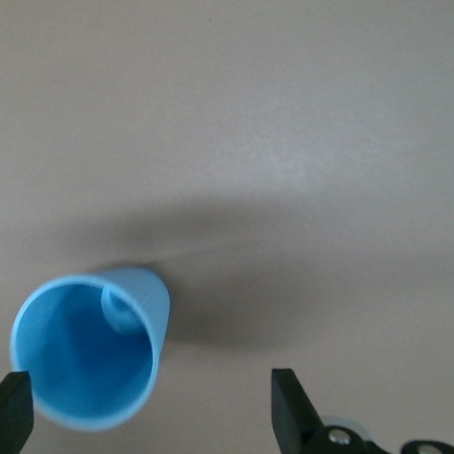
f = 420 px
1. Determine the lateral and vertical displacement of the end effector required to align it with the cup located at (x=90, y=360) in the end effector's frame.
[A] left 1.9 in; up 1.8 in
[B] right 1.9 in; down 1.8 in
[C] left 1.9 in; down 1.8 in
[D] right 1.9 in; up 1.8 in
[C] left 1.9 in; down 1.8 in
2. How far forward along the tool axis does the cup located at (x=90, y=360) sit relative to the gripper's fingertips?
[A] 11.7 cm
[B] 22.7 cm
[A] 11.7 cm
